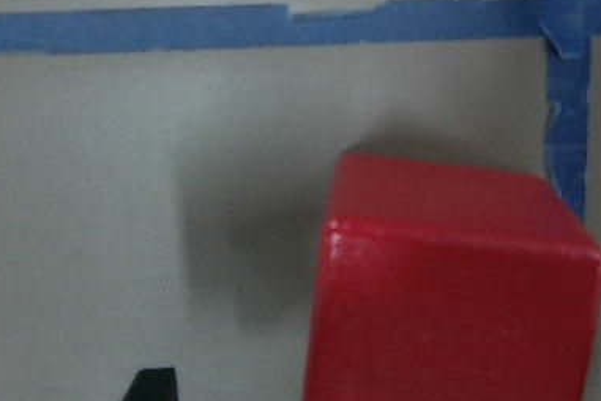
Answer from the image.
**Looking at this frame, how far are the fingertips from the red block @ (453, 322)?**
4.4 centimetres

